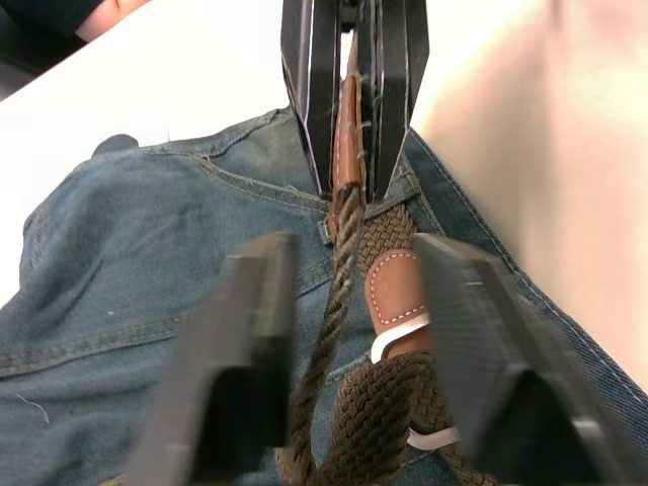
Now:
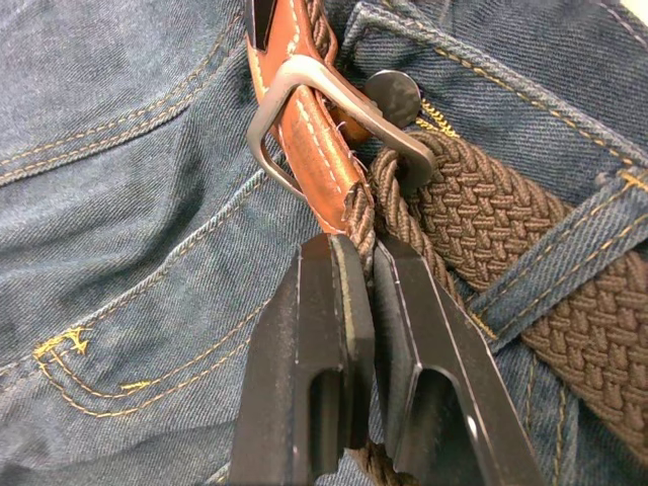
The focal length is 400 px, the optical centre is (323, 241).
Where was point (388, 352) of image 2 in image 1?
on the gripper
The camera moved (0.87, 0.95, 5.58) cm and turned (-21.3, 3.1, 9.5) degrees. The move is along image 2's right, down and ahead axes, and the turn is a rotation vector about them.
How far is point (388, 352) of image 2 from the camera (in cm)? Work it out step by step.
Match in image 1: it moves with the camera, so can't triangulate
Estimated depth ≈ 6.8 cm
